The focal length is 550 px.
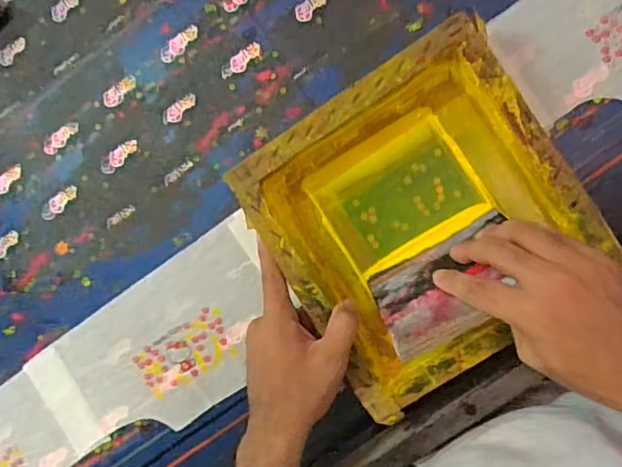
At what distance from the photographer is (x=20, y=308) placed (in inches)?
22.06

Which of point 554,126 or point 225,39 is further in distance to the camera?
point 225,39

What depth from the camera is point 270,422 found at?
16.80 inches

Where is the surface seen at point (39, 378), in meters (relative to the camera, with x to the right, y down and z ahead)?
(-0.262, 0.140, 0.551)

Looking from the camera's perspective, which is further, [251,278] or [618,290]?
[251,278]

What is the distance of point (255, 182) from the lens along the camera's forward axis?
461 mm

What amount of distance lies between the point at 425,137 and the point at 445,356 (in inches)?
7.36

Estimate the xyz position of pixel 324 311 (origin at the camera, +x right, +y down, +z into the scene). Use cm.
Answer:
(1.2, 6.4, 45.2)

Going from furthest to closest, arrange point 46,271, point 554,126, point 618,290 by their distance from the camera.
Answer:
1. point 46,271
2. point 554,126
3. point 618,290

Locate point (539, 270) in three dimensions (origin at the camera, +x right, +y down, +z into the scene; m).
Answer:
(0.147, 0.024, 0.342)

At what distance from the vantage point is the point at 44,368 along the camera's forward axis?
54.9 centimetres

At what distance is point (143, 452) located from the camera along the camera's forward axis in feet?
1.784

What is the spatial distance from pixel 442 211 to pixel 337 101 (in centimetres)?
13.3

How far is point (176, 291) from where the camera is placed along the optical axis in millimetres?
525

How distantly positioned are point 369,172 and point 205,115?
0.538 feet

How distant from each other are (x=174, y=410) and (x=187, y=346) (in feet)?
0.198

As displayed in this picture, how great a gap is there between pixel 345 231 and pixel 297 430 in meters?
0.172

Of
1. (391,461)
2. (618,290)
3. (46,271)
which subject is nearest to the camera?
(618,290)

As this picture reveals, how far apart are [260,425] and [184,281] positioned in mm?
161

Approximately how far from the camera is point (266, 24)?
50.5cm

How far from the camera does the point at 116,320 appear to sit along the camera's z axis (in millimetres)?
537

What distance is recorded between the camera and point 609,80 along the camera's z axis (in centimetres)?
44.6
